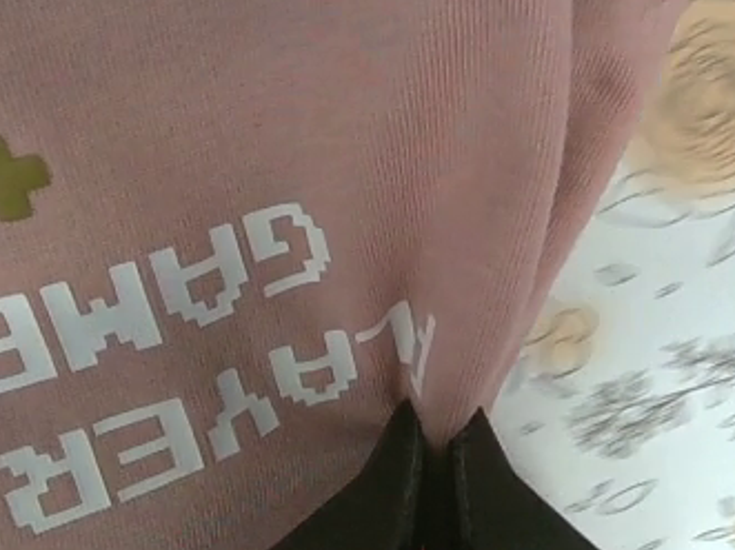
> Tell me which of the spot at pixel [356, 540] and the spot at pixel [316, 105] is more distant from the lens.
The spot at pixel [316, 105]
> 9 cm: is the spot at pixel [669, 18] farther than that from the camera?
Yes
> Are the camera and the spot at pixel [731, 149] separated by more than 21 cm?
No
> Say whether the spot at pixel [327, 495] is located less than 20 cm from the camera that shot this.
Yes
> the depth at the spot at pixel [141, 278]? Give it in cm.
~13.6 cm
